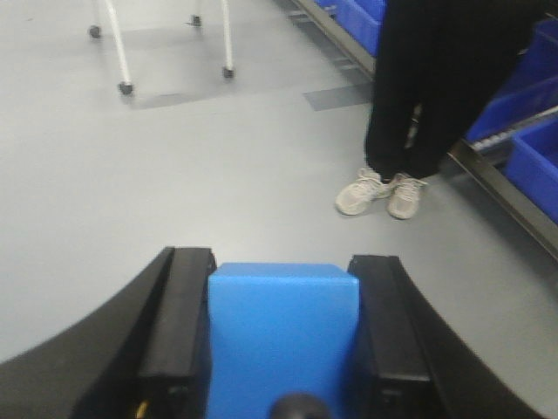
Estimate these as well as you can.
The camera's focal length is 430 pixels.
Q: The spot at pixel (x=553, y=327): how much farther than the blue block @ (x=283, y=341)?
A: The spot at pixel (x=553, y=327) sits 1.12 meters further back.
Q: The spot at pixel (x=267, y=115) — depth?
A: 1.71 meters from the camera.
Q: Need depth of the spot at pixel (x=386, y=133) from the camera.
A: Close to 1.35 meters.
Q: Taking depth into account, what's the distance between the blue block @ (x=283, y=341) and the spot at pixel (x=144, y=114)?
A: About 1.64 meters, straight-line.
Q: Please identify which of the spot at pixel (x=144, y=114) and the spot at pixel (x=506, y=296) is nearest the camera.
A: Closer: the spot at pixel (x=506, y=296)
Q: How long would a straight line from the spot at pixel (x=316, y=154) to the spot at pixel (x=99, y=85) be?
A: Around 0.90 meters.
